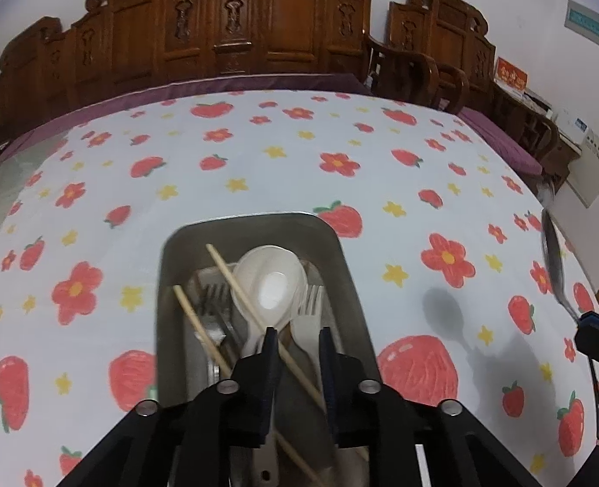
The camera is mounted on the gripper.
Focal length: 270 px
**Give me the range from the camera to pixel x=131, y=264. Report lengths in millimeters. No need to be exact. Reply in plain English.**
Somewhere near 218 mm.

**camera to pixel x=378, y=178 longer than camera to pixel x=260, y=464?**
yes

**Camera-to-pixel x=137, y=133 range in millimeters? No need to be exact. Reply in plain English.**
The depth is 385 mm.

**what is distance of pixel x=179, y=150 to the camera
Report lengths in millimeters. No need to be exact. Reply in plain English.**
Maybe 345 mm.

